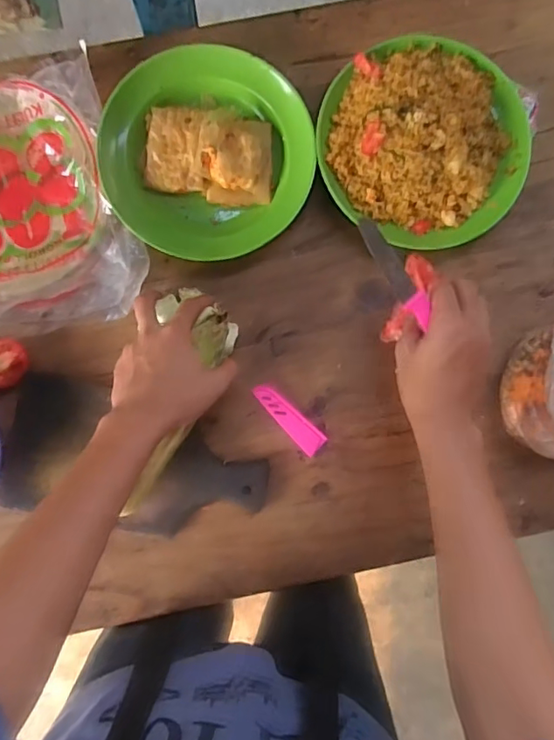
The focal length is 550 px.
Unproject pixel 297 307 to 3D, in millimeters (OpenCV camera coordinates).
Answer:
(21, -66, 583)

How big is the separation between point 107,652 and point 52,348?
12.12 inches

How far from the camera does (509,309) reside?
0.617 metres

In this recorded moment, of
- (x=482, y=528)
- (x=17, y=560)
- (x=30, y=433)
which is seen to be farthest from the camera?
(x=30, y=433)

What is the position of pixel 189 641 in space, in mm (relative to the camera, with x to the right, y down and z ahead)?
(-81, 249, 501)

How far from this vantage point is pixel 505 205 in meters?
0.584

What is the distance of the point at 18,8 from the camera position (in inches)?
43.05

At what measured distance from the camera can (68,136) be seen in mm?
566

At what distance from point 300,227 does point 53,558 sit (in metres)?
0.414

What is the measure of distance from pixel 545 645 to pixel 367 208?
0.416 metres

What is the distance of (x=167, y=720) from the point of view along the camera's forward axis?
15.98 inches

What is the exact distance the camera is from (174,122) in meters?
0.582

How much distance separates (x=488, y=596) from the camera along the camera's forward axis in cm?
38.3

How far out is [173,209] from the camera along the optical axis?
1.911ft

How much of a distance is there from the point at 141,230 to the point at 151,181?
53mm

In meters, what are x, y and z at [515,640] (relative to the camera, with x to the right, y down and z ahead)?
(0.159, 0.181, 0.369)

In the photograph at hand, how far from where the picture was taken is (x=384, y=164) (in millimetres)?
565

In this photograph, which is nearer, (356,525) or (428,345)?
(428,345)

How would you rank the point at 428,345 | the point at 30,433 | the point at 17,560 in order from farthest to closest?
the point at 30,433 → the point at 428,345 → the point at 17,560

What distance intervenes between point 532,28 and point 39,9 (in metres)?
0.966

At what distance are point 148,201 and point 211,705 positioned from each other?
1.542 ft

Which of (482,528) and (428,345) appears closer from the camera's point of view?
(482,528)

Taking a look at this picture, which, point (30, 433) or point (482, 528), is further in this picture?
point (30, 433)
